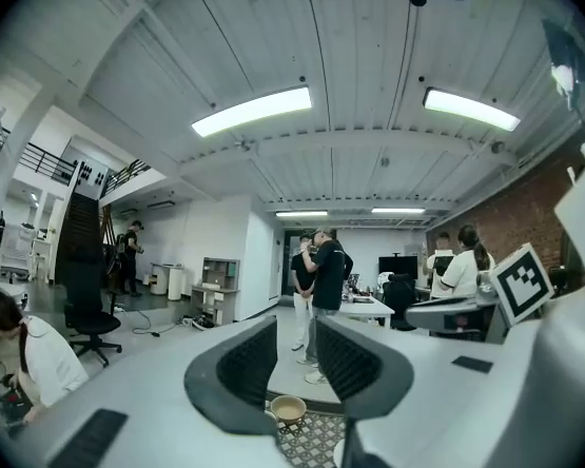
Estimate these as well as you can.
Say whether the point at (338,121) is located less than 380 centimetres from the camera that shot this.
yes

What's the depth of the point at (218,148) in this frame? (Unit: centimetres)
217.5 centimetres

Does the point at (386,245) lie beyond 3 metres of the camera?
yes

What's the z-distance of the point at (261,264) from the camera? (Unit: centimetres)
391.7 centimetres

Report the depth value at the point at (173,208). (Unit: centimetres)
402.9 centimetres

